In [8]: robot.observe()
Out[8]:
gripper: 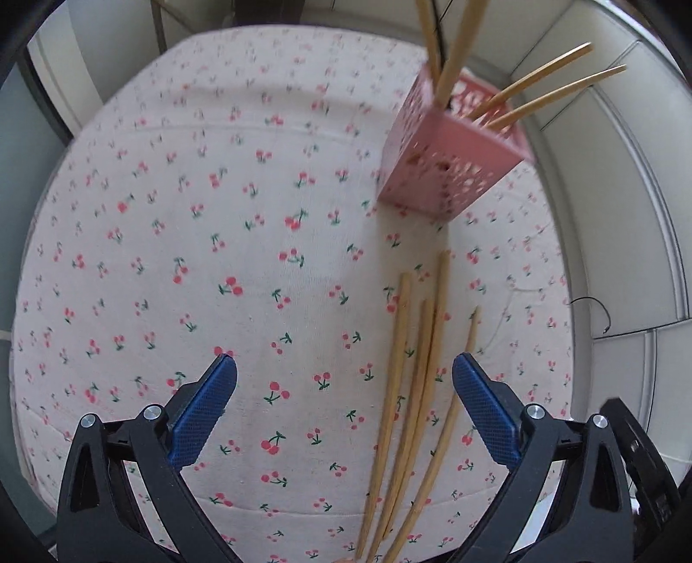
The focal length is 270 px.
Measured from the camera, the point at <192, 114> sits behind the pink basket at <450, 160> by 4.7 cm.
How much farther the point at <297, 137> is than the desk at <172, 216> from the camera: 3.9 cm.
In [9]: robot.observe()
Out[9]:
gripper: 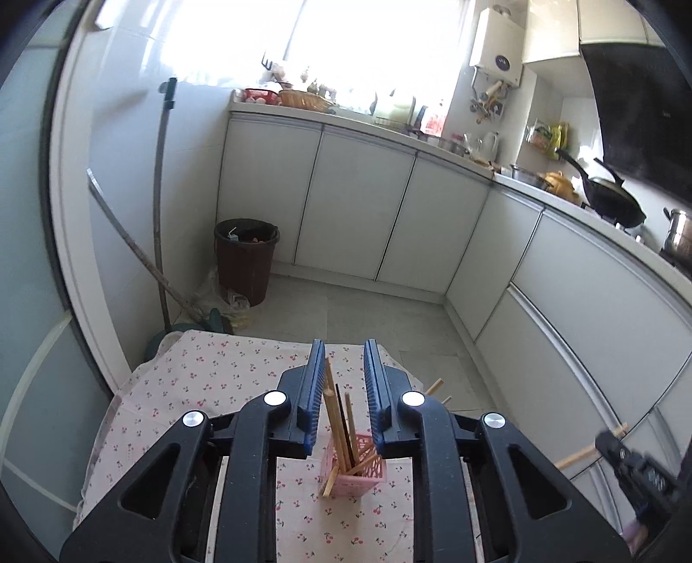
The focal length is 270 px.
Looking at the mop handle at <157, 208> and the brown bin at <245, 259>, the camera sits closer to the mop handle.
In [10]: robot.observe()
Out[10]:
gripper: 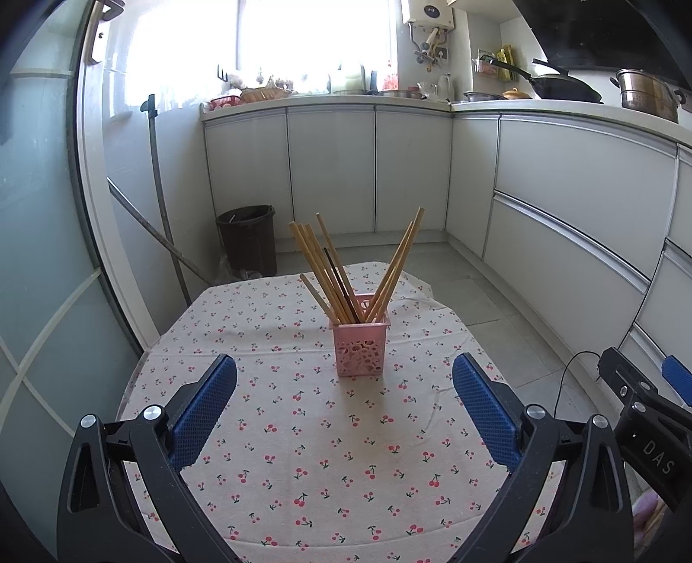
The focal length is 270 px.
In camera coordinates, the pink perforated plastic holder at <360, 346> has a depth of 35.3 cm.
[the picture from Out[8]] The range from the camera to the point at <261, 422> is 15.1 cm.
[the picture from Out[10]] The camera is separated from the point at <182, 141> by 80.2 cm.
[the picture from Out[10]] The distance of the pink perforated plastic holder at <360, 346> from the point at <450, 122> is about 127.8 cm.
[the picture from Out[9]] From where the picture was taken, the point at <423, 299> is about 141.9 cm away.
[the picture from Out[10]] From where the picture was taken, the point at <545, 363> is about 66.7 cm away.
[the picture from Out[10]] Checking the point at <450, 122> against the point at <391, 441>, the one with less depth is the point at <391, 441>.
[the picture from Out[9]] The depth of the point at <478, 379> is 100.1 cm.
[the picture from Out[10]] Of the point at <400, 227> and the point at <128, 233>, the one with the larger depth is the point at <400, 227>.
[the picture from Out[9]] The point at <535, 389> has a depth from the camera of 66.6 cm.
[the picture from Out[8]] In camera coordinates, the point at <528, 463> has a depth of 4.3 cm.
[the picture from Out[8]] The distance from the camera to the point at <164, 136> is 18.1 cm.
